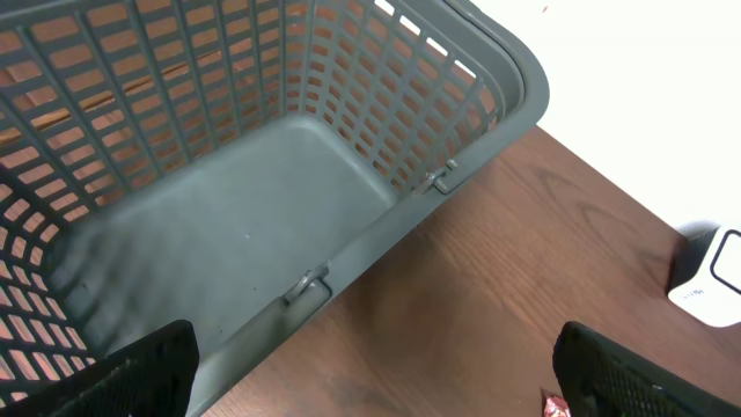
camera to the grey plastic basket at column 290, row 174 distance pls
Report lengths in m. 0.485 meters.
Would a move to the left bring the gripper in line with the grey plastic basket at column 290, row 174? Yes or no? Yes.
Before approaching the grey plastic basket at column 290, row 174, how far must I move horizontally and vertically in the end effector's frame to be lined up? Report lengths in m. 0.108 meters left and 0.102 meters down.
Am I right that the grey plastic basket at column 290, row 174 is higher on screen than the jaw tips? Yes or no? Yes.
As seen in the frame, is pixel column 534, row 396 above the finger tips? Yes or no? No.
